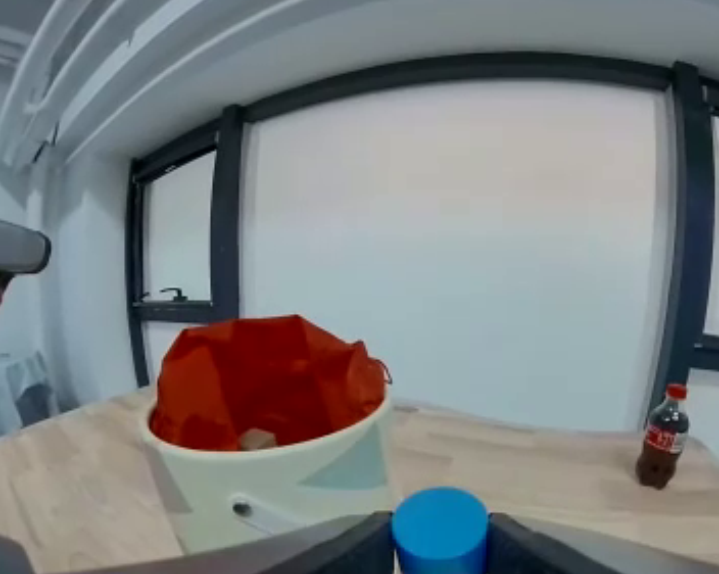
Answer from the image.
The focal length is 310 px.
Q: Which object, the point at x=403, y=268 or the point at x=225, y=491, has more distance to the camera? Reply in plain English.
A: The point at x=403, y=268 is further away.
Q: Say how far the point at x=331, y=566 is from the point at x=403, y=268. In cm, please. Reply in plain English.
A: About 101.7 centimetres, straight-line.
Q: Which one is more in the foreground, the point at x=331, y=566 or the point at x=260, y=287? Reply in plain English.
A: Closer: the point at x=331, y=566
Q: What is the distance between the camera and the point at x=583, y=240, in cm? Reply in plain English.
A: Roughly 78.5 centimetres from the viewpoint.
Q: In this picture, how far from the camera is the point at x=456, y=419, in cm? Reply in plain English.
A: Close to 57.1 centimetres.
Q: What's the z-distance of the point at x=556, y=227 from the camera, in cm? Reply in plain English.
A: Depth: 82.5 centimetres.
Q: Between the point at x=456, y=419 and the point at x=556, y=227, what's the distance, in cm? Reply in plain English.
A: Close to 66.4 centimetres.
